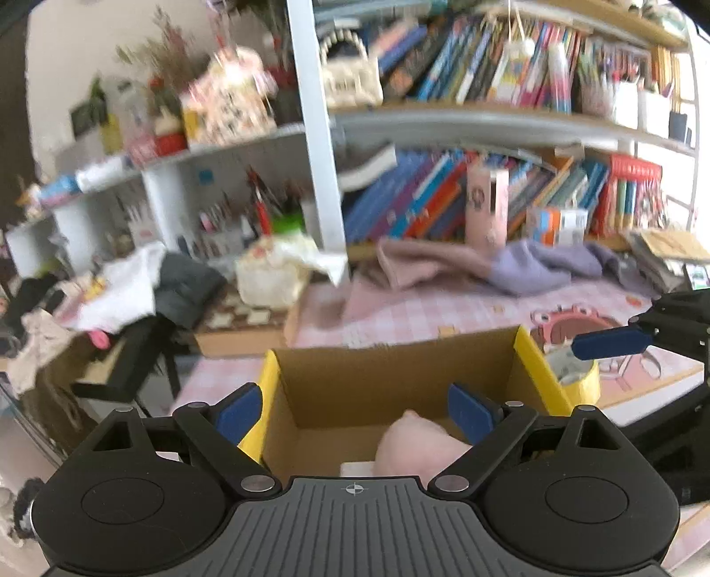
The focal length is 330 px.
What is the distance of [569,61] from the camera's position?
44.1 centimetres

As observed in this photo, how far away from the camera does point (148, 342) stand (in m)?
0.501

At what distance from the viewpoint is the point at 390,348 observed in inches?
11.40

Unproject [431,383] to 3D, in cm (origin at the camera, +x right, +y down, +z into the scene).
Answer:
(7.3, 7.4, 30.9)

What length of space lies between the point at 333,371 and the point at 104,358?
18.34 inches

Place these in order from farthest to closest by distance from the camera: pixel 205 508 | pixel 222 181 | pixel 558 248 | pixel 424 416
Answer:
pixel 222 181
pixel 558 248
pixel 424 416
pixel 205 508

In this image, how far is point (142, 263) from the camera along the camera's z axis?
21.07 inches

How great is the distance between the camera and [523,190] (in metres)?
0.613

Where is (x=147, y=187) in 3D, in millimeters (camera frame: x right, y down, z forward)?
(-471, -267, 606)

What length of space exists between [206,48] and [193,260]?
0.529m

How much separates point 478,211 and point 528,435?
0.566 meters

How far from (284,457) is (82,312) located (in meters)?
0.532

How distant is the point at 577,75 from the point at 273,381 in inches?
31.58

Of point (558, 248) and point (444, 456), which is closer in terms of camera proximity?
point (444, 456)

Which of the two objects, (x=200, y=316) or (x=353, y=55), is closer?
(x=353, y=55)

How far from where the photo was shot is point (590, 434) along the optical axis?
0.072 m

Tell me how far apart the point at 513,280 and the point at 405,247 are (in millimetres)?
192

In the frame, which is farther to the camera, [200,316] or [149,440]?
[200,316]

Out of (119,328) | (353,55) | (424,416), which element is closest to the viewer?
(424,416)

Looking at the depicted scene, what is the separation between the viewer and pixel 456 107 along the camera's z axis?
50.3 cm

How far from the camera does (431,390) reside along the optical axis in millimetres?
314

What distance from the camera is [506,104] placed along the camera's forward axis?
495mm

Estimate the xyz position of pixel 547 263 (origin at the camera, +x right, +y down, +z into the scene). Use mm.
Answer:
(354, -80, 539)
